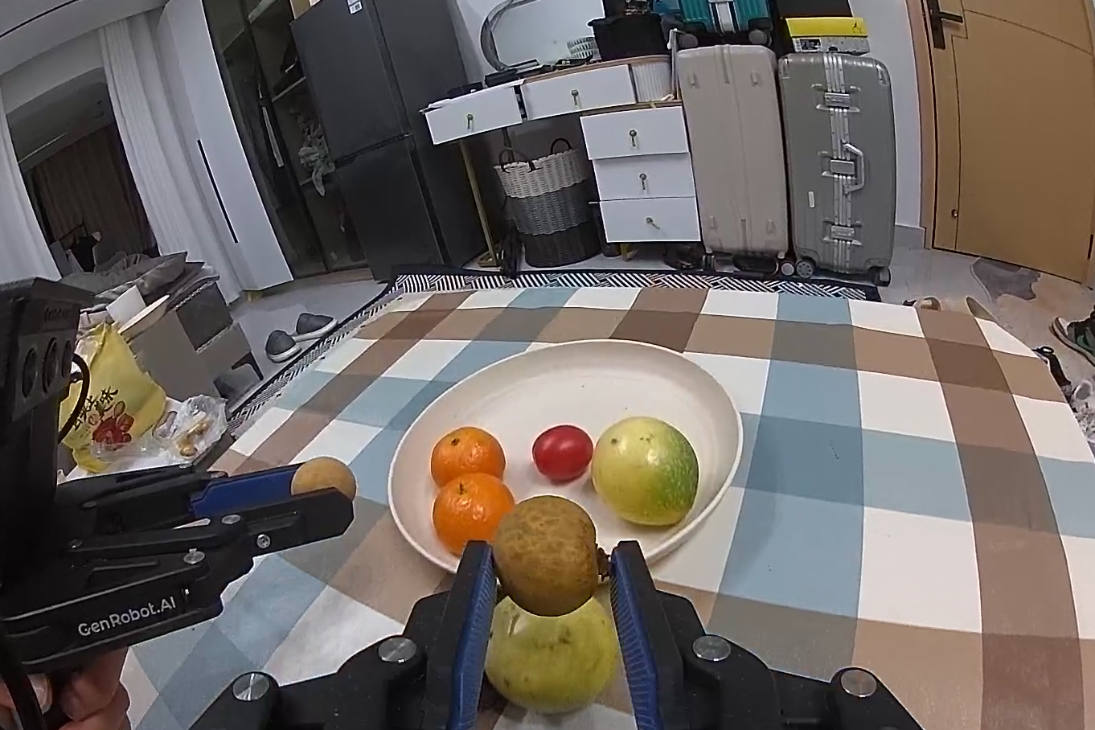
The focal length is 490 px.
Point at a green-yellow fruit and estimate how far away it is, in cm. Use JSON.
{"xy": [645, 464], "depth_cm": 20.8}
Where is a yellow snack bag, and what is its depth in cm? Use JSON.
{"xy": [136, 402], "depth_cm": 70.7}
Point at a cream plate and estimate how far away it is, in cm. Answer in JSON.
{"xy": [592, 384], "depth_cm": 33.8}
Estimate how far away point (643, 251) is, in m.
1.79
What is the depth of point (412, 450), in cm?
29.4
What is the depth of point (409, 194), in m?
1.90
